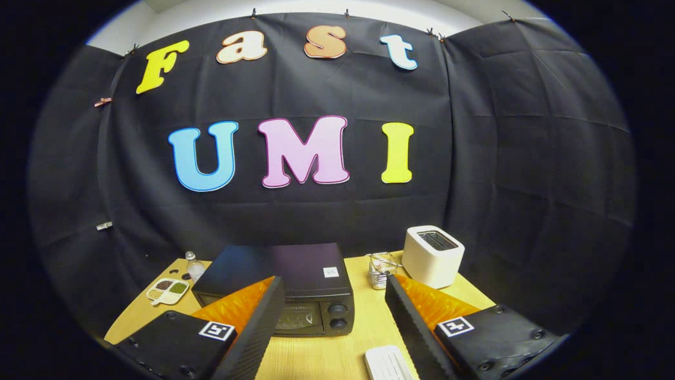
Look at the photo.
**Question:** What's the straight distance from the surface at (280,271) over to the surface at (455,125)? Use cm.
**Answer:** Roughly 118.2cm

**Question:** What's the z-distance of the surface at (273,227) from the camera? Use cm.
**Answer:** Roughly 88.5cm

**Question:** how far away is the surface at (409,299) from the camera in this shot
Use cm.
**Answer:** Roughly 10.1cm

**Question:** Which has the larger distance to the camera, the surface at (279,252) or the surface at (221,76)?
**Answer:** The surface at (221,76)

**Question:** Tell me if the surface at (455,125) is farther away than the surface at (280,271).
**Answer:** Yes

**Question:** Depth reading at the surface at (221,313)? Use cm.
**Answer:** Roughly 7.8cm

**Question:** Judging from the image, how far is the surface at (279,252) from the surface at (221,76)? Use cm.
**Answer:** Roughly 91.4cm

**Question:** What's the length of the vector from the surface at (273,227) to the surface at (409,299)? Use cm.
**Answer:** Roughly 85.6cm

